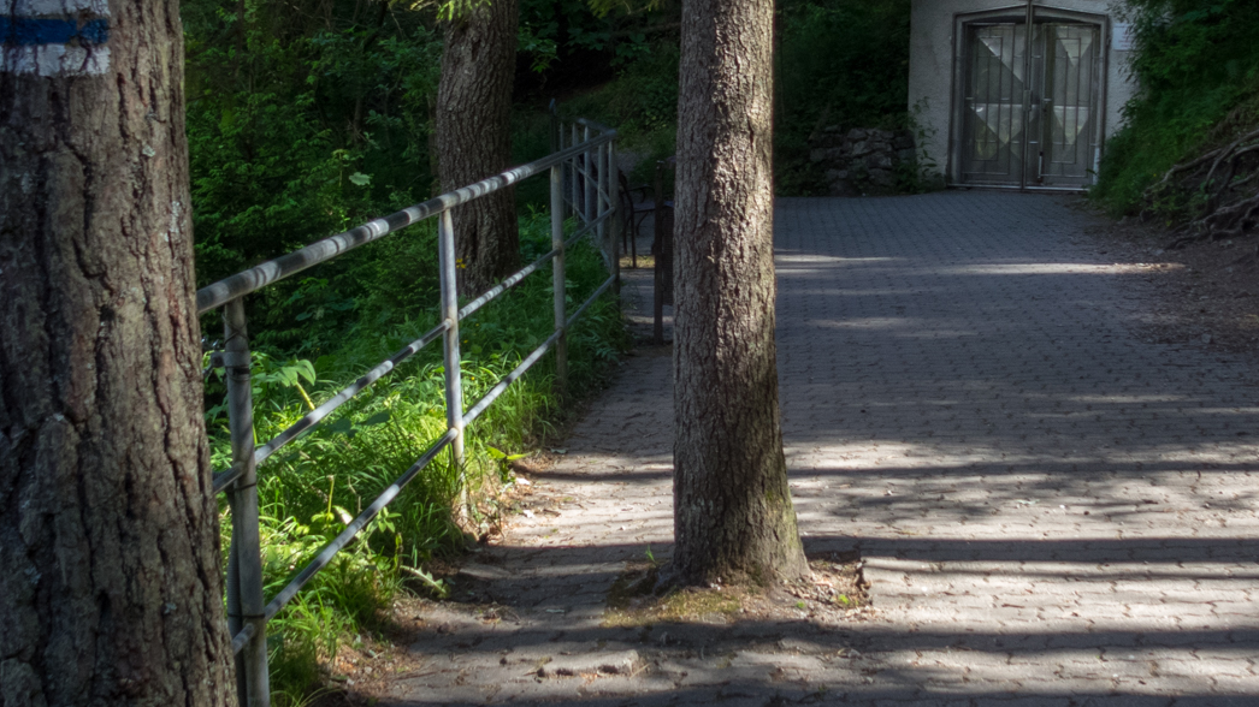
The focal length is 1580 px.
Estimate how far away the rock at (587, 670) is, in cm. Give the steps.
Edges: (535, 670), (642, 662)
Actual size ≈ 32.7 cm
Size in pixels = sqrt((642 - 535)^2 + (670 - 662)^2) = 107 px
Distance = focal length * actual size / size in pixels = 1580 * 32.7 / 107 = 482.9 cm
